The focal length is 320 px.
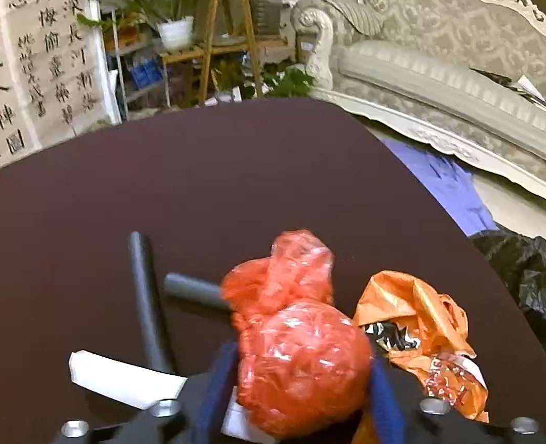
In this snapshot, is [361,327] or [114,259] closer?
[361,327]

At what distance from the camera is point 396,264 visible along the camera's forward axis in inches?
6.81

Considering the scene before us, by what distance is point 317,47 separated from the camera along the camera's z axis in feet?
4.835

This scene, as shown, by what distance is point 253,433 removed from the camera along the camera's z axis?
0.303 ft

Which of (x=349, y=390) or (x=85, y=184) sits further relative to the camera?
(x=85, y=184)

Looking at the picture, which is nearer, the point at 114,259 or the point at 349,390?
the point at 349,390

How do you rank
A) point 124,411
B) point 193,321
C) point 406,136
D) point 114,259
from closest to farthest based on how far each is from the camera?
1. point 124,411
2. point 193,321
3. point 114,259
4. point 406,136

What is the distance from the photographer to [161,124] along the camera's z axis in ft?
0.991

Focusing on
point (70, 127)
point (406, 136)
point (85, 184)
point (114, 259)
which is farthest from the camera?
point (406, 136)

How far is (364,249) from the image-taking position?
0.182 m

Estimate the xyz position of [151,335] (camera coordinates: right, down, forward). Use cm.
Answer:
(-5.7, 5.0, 13.1)

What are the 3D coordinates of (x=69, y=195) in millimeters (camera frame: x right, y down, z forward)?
(-166, -27, 221)

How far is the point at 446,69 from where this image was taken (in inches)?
48.13

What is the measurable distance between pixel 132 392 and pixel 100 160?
0.218m

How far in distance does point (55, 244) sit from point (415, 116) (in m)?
1.582

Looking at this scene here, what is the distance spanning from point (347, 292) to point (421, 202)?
0.353 ft

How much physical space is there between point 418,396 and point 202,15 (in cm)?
141.2

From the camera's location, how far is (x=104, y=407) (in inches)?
4.32

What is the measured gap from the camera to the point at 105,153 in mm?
265

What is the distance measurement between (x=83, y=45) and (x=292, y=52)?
82.54 inches

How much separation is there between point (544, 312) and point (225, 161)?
0.397 m

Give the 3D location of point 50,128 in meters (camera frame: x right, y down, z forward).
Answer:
(-0.766, -0.352, 0.861)

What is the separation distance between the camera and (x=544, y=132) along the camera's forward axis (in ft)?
3.268
